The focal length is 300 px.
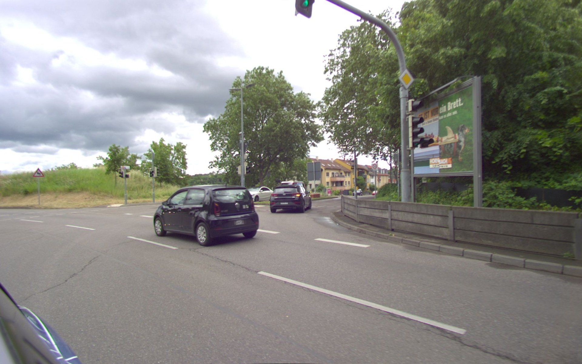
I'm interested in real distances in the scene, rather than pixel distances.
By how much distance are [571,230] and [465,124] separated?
4979 mm

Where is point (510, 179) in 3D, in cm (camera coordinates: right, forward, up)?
(706, 955, 5)

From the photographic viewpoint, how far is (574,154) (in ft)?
30.4

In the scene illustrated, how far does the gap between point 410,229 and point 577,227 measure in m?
3.24

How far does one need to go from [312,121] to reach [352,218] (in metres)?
33.8

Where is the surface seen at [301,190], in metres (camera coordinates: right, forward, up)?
(0.80, 16.10, -0.52)

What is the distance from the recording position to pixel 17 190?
31.3m

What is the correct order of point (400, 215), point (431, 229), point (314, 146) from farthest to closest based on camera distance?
point (314, 146) → point (400, 215) → point (431, 229)

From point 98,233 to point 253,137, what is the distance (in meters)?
32.0

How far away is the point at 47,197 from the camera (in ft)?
96.4

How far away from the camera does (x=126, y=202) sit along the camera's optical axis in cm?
2620

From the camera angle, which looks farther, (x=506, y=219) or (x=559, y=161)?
(x=559, y=161)

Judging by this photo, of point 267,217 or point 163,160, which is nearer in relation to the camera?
point 267,217

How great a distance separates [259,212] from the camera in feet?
22.8

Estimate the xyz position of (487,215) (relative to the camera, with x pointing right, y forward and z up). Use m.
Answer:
(4.02, 6.06, -0.67)

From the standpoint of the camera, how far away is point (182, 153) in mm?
50735

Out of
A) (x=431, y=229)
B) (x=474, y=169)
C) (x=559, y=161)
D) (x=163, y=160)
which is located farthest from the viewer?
(x=163, y=160)

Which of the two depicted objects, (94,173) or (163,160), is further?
(163,160)

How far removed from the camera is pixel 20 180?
32114 millimetres

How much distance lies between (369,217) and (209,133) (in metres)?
40.9

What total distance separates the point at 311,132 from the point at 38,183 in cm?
3379

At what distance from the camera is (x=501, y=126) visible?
1165cm

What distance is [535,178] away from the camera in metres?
9.34
